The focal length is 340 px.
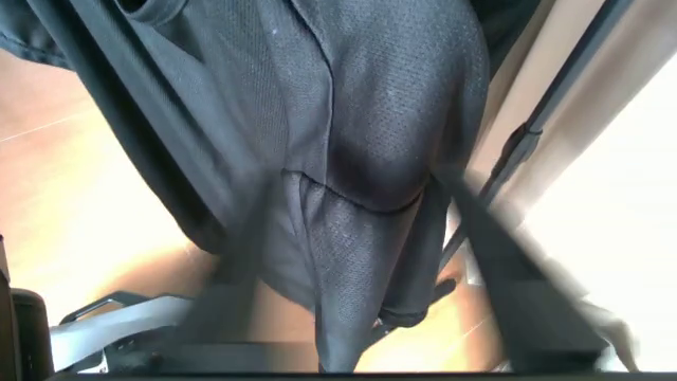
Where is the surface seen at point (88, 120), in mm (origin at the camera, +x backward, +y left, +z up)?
(-1457, 1097, 314)

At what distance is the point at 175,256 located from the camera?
112.7 cm

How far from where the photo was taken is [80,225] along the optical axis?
1.17 metres

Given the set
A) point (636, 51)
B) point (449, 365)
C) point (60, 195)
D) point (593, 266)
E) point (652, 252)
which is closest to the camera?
point (636, 51)

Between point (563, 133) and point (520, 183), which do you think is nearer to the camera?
point (563, 133)

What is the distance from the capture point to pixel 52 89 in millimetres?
1559

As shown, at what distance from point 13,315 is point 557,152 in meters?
0.86

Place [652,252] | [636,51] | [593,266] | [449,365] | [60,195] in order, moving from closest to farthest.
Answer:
[636,51], [652,252], [593,266], [449,365], [60,195]

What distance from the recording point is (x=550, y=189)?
0.69 metres

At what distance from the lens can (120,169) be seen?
4.315 ft

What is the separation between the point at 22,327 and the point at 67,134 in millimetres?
1371

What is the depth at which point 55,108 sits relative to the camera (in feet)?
4.89

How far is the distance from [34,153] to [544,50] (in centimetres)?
176.2

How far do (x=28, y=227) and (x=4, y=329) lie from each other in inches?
44.69

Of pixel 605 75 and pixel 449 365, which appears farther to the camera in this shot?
pixel 449 365

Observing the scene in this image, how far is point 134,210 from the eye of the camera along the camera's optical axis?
3.987 ft

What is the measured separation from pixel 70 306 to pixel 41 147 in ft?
2.45

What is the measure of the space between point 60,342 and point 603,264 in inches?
46.98

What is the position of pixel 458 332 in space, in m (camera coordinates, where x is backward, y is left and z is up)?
(-1.060, -0.377, -0.444)

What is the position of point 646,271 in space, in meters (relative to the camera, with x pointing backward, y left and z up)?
(-0.605, -0.557, -0.144)

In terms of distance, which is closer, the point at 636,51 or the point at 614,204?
the point at 636,51

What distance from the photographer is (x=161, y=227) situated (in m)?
1.18

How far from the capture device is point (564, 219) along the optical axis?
2.479ft
